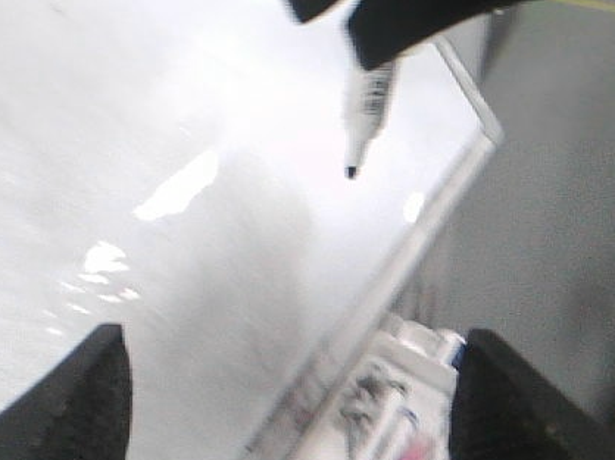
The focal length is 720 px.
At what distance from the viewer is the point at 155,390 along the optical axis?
0.32m

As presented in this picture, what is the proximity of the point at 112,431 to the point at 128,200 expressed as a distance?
0.810 ft

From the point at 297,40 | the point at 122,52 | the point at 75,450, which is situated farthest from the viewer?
the point at 297,40

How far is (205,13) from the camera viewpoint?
406mm

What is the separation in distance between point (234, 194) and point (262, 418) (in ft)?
0.37

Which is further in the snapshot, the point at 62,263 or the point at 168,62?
the point at 168,62

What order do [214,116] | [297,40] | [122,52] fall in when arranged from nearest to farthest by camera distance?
[122,52] < [214,116] < [297,40]

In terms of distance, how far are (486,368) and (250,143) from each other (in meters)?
0.32

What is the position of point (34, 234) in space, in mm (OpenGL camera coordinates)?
(-111, -2, -296)

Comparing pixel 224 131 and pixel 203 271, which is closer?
pixel 203 271

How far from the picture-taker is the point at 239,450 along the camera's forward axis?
34.2 centimetres

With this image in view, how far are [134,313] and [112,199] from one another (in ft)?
0.17

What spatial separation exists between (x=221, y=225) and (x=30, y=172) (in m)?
0.10

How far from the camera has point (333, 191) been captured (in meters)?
0.45

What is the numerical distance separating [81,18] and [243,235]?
135mm

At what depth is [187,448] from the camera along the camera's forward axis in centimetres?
32.2

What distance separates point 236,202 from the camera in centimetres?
38.5

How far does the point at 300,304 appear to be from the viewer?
400 millimetres

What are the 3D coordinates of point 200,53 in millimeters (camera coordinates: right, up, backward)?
(-59, 98, -395)

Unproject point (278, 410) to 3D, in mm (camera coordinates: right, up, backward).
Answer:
(-14, -88, -365)

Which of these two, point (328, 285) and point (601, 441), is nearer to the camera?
point (601, 441)

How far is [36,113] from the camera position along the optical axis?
310 mm

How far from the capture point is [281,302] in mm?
390
